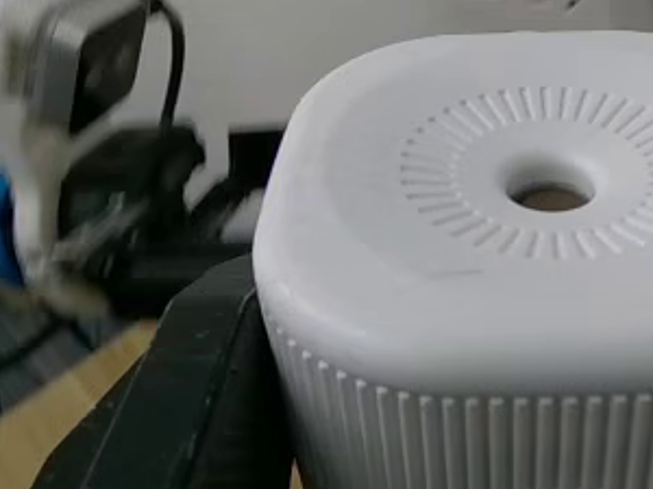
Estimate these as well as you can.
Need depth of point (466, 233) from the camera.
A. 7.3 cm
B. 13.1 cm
A. 7.3 cm
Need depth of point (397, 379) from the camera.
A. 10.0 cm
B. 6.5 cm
B. 6.5 cm
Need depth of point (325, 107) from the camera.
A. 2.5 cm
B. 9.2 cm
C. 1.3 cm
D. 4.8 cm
B. 9.2 cm
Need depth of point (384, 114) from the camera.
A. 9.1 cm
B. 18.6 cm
A. 9.1 cm
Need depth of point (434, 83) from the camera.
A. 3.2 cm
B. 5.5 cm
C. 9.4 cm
C. 9.4 cm
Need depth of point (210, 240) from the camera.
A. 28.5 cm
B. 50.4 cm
A. 28.5 cm
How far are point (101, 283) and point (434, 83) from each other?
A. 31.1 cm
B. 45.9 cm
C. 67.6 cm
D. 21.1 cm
D. 21.1 cm
